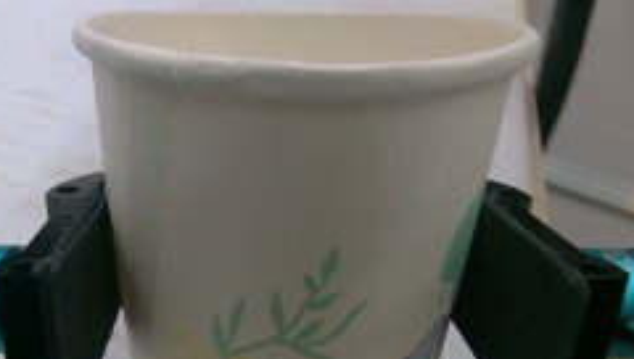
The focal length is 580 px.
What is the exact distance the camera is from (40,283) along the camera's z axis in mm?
67

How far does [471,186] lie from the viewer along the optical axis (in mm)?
79

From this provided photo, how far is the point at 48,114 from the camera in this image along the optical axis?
25.6 centimetres

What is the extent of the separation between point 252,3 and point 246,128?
31.9 cm

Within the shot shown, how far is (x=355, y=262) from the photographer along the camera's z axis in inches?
2.83

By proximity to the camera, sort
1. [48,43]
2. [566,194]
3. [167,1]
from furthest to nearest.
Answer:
[566,194], [167,1], [48,43]

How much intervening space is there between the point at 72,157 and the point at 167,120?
0.198 m

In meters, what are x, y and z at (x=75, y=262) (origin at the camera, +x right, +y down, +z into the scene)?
(-0.033, 0.011, 0.075)

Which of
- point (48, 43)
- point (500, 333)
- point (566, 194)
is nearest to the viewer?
point (500, 333)

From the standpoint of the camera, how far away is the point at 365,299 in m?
0.075

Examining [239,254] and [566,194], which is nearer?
[239,254]

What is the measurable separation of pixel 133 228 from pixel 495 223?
2.09 inches

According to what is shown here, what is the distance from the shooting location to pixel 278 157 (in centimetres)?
6.4

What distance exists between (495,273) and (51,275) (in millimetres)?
63

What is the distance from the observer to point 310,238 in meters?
0.069

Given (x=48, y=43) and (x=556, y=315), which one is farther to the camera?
(x=48, y=43)

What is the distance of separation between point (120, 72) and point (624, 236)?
48.13 inches

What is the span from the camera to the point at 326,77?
0.061 m

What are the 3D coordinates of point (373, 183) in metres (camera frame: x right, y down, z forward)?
(0.006, 0.001, 0.068)

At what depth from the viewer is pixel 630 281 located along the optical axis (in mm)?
83

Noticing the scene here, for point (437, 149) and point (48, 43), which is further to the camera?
point (48, 43)

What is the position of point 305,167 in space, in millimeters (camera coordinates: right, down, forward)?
(-2, -1, 65)

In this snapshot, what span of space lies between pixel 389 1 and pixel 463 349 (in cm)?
25.4
